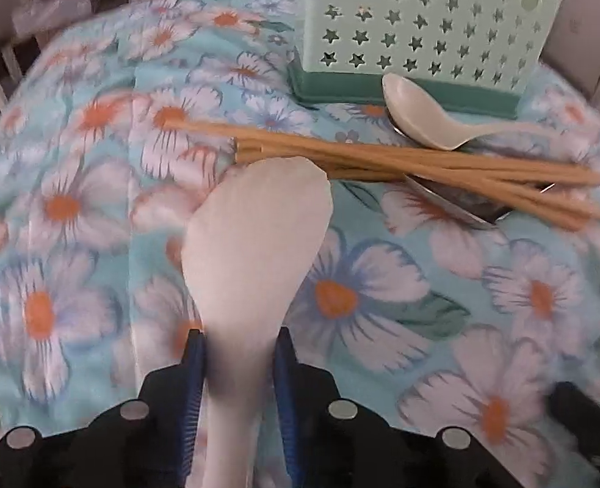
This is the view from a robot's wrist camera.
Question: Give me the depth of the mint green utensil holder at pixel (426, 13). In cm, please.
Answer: Depth: 18.9 cm.

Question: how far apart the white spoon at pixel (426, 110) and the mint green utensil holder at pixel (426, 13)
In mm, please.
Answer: Close to 63 mm.

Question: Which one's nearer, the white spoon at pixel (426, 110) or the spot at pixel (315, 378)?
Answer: Closer: the spot at pixel (315, 378)

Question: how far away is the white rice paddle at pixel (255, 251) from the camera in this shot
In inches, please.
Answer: 5.5 in, roughly.

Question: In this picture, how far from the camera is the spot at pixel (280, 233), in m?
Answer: The camera is 0.145 m from the spot at pixel (280, 233).

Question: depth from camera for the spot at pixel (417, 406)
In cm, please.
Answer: It's 11.8 cm away.

